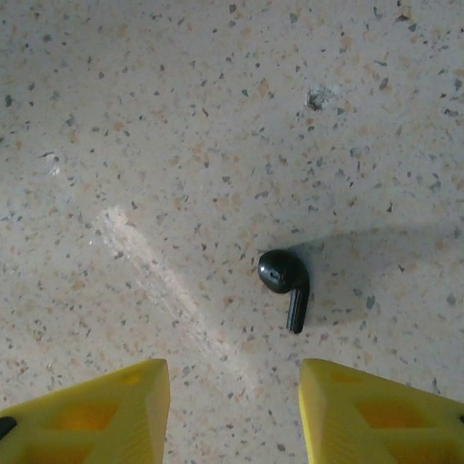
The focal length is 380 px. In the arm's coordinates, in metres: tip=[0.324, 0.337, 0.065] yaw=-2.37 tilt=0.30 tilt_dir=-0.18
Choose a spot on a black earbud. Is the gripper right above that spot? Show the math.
Black earbud: at (282, 271)
Where the gripper would land: (257, 298)
Offset right in the image ≈ 0.010 m
Offset up in the image ≈ 0.014 m
Image right, in the arm's axes = (cos(yaw), sin(yaw)) = (cos(-2.37), sin(-2.37)) = (-0.717, -0.697)
Image up, in the arm's axes = (-sin(yaw), cos(yaw)) = (0.697, -0.717)
Move = offset right × image right + offset up × image up = 0.010 × (-0.717, -0.697) + 0.014 × (0.697, -0.717) = (0.003, -0.017) m
Target = tip + move = (0.324, 0.337) + (0.003, -0.017) = (0.327, 0.320) m
Distance to move = √(0.003² + (-0.017)²) = 0.017 m
Lined up (within 0.02 m)? 0.017 < 0.02, so yes
